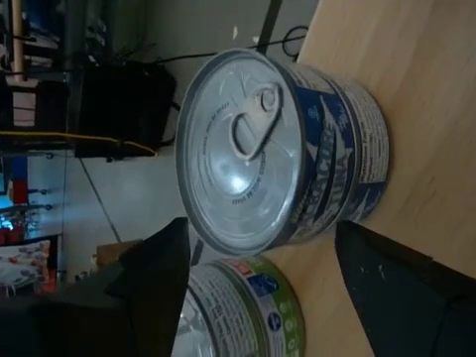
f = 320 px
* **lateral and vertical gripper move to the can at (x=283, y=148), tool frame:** Right: 0.2 inches, then up: 1.1 inches.
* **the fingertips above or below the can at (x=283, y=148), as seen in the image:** Below.
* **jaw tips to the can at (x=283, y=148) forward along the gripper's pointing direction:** 0.4 inches.
